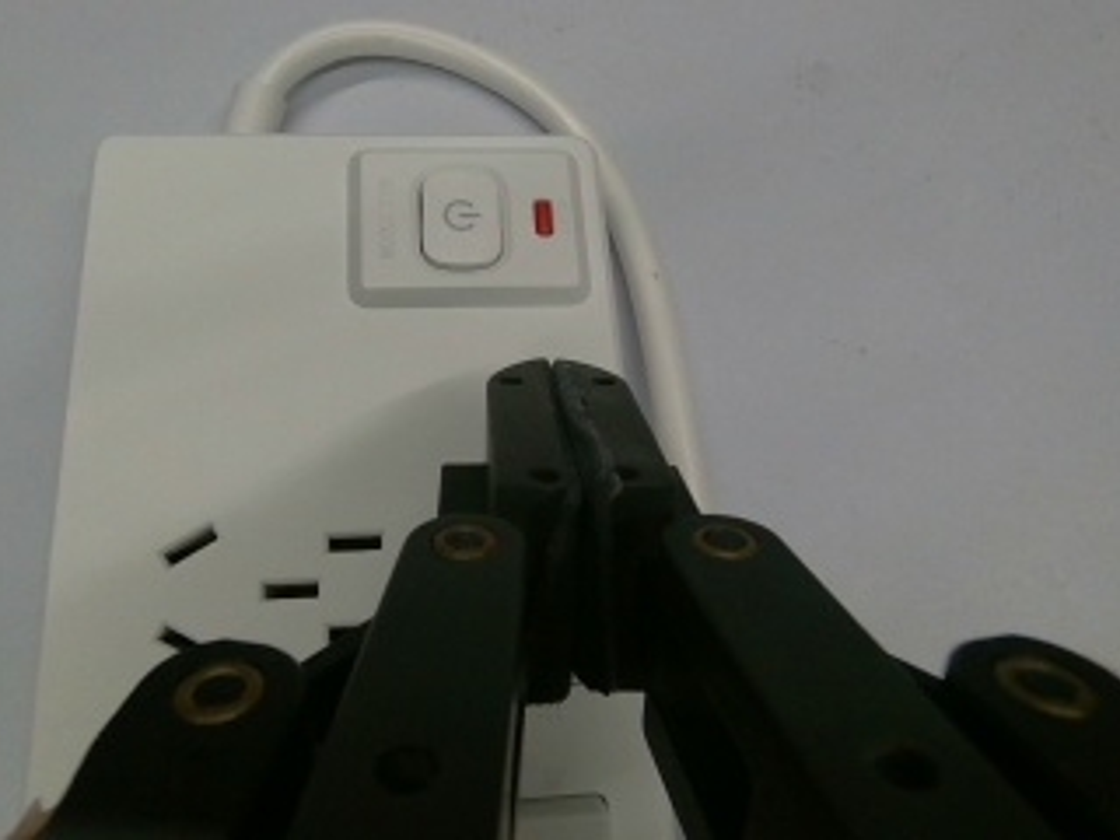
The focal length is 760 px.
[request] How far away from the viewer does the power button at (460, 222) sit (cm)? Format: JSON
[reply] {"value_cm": 12.3}
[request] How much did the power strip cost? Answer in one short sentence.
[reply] I can't tell its price from the photo.
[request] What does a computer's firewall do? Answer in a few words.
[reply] Blocks unwanted network traffic
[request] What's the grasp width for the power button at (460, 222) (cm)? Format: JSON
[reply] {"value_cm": 1.3}
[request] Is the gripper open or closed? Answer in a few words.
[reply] It's closed.
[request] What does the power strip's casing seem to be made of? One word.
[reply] Plastic
